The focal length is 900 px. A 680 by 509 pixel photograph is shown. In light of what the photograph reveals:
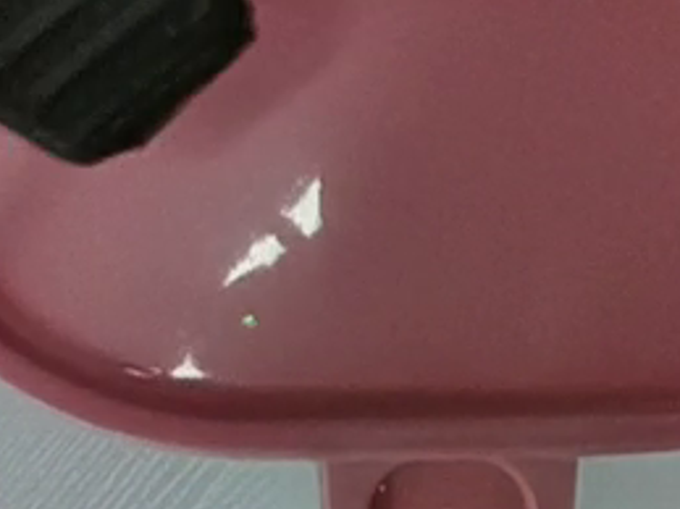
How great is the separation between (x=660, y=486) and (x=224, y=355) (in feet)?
0.631

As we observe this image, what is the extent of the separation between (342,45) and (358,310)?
0.070ft

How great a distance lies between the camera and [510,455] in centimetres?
7.2

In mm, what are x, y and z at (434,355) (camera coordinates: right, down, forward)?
(8, 8, 73)

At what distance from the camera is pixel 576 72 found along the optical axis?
0.225 feet

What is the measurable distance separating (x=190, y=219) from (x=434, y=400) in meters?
0.025

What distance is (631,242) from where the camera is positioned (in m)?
0.070

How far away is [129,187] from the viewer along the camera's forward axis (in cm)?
7.4

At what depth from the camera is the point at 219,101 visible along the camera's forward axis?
0.072 meters

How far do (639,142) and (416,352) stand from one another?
0.081 feet

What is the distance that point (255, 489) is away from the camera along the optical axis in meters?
0.244

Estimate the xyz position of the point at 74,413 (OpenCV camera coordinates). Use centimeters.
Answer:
(-2.3, 1.3, 7.6)

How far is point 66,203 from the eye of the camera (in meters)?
0.074

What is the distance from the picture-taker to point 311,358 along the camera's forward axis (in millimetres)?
74

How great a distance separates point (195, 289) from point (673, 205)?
4.0cm

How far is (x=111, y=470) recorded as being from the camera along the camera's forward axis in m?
0.250

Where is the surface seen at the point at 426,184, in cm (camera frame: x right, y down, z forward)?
(0.7, -0.6, 7.1)
